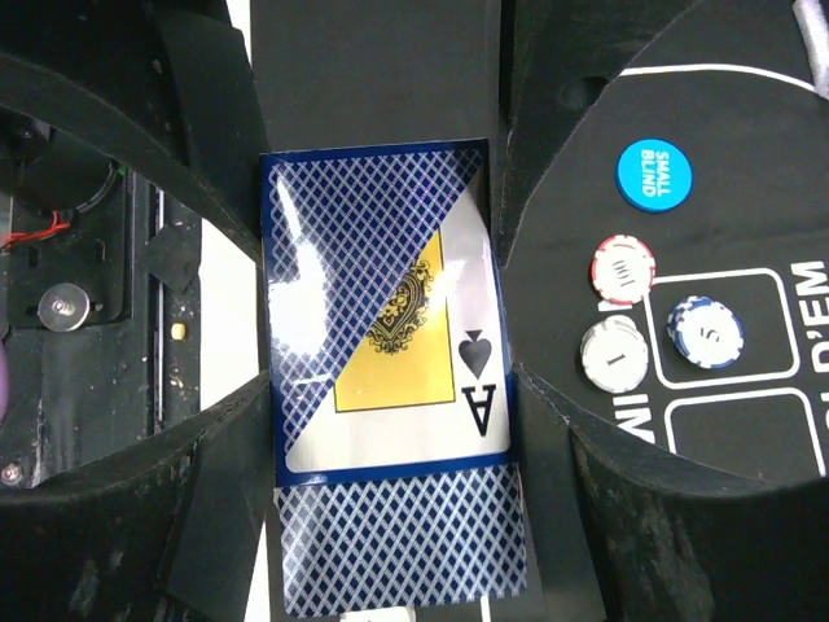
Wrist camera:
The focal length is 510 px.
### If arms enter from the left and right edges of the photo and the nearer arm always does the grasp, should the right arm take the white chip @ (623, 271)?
yes

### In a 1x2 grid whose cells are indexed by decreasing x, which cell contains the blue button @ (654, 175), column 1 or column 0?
column 0

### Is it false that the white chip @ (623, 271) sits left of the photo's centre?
yes

